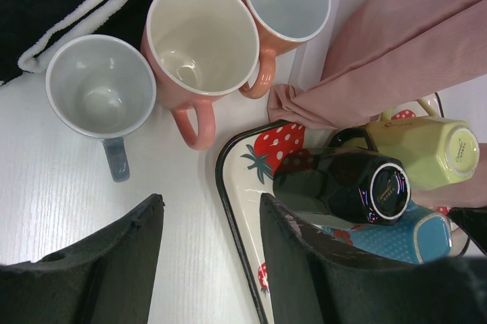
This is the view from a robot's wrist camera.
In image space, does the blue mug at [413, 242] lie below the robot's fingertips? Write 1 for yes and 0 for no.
1.
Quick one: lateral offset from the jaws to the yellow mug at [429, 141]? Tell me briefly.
Around 8 inches to the right.
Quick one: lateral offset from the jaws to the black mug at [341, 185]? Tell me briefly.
Around 4 inches to the right.
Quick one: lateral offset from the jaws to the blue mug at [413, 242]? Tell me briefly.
Around 7 inches to the right.
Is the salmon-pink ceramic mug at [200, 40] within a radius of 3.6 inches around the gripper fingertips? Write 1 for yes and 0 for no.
0
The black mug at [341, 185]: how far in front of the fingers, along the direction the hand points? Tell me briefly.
About 2 inches, forward only.
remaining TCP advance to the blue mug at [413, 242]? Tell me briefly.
Around 1 inch forward.
